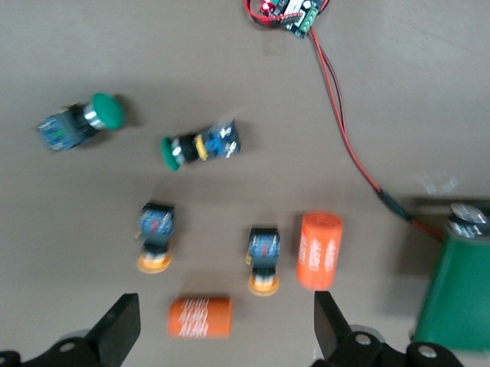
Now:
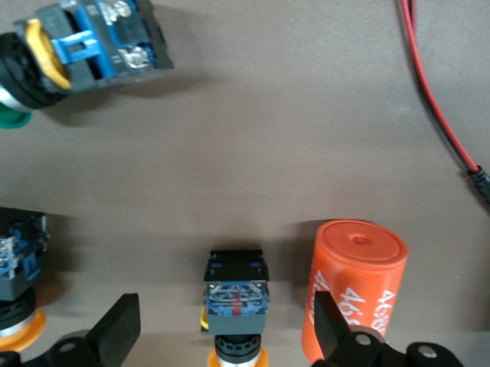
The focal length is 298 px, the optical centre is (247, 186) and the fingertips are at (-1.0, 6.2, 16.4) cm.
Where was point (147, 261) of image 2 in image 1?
[221, 231]
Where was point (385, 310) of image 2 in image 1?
[332, 255]
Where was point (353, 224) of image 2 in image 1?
[320, 214]
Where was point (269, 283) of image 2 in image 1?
[280, 243]
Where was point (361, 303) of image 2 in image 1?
[320, 250]
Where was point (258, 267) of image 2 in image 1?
[275, 234]
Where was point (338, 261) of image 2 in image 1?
[310, 230]
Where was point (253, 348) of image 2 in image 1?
[271, 275]
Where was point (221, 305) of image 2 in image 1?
[257, 252]
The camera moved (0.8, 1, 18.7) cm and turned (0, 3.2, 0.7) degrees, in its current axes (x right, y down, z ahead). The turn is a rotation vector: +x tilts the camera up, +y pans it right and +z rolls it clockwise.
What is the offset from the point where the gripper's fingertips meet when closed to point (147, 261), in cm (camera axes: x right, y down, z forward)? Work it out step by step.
Same point in image 1: (221, 231)
Lens distortion: small
Corrected for the turn = (221, 231) rotated by (0, -3.2, -0.7) degrees = (205, 232)
Parallax in x = 205 - 147 = 58 px
Pixels from centre = 205 - 247 = -42 px
Depth = (focal length * move right - pixels from centre * move ahead) / parallax = (298 * 0.8 - (-42) * 18.7) / 58 = (238.4 - (-785.4)) / 58 = 1023.8 / 58 = 17.7 cm
Right of the camera = (x - centre x) * depth / focal length = (147 - 247) * 17.7 / 298 = -5.9 cm
Down from the camera = (y - centre y) * depth / focal length = (261 - 186) * 17.7 / 298 = 4.5 cm
Offset = (right, down, depth) - fingertips = (-5.9, 4.5, 17.7) - (-1.0, 6.2, 16.4) = (-4.9, -1.7, 1.3) cm
Would the fingertips close on that exact spot? maybe
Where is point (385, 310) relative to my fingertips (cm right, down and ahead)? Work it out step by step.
Same point in image 1: (332, 255)
Lens distortion: small
Corrected for the turn = (332, 255) rotated by (0, -3.2, -0.7) degrees = (315, 253)
Parallax in x = 315 - 385 = -70 px
Pixels from centre = 315 - 247 = 68 px
Depth = (focal length * move right - pixels from centre * move ahead) / parallax = (298 * 0.8 - 68 * 18.7) / (-70) = (238.4 - 1271.6) / (-70) = -1033.2 / (-70) = 14.8 cm
Right of the camera = (x - centre x) * depth / focal length = (385 - 247) * 14.8 / 298 = 6.9 cm
Down from the camera = (y - centre y) * depth / focal length = (310 - 186) * 14.8 / 298 = 6.2 cm
Offset = (right, down, depth) - fingertips = (6.9, 6.2, 14.8) - (-1.0, 6.2, 16.4) = (7.9, 0.0, -1.6) cm
Would the fingertips close on that exact spot? no
